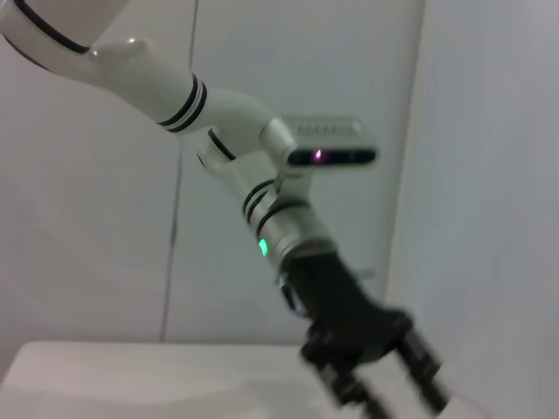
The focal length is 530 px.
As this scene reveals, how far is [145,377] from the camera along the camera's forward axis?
1.987ft

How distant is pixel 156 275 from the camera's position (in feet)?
2.380

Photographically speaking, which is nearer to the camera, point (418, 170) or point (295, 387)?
point (295, 387)

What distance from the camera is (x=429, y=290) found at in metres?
0.747

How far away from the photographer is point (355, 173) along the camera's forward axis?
0.819m

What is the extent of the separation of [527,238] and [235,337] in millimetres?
413

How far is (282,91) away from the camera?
765mm

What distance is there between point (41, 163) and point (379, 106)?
489 millimetres

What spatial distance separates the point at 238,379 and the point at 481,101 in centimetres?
46.7

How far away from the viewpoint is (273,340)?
2.589 feet

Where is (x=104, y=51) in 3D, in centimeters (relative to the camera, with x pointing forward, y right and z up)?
(37.6, -12.7, 11.2)

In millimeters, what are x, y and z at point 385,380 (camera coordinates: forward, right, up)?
(699, 131, -223)

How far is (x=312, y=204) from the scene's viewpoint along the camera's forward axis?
79.7 centimetres

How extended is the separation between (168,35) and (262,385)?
1.515ft

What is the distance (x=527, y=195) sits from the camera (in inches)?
23.68

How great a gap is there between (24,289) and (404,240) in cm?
53.5

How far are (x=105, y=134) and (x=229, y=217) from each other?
0.651ft

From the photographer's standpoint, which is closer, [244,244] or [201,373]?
[201,373]

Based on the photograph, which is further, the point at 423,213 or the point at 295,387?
the point at 423,213

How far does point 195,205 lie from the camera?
0.735 m

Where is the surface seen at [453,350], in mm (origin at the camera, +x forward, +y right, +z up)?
(688, 217, -180)
